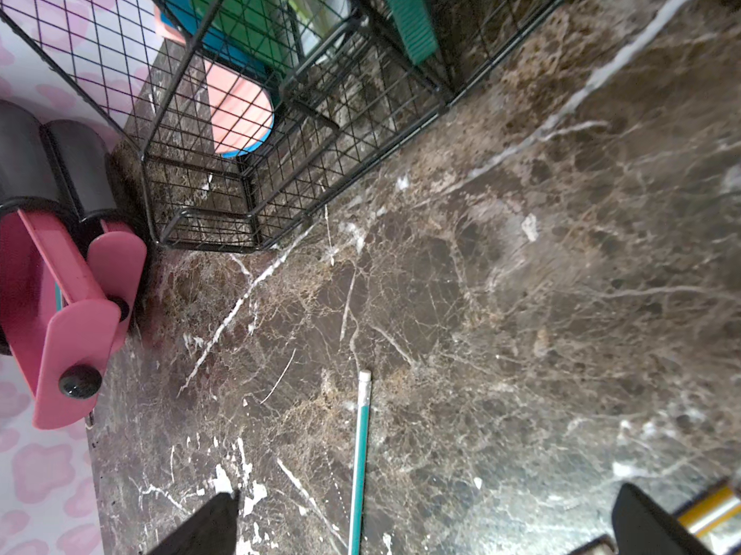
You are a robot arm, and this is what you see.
Operator: left/right distance from the fingertips to the teal pencil located at column 366, row 373
Roughly is fine. Write numbers in words.
Robot: three centimetres to the left
Operator: So how far away from us is the teal pencil located at column 366, row 373 in this picture? Roughly is fine. Write numbers in words.
Robot: twenty-one centimetres
Operator: In this wrist-cam shot, is the round black knob located at column 81, row 380 on the left or the right side of the fingers?
Robot: left
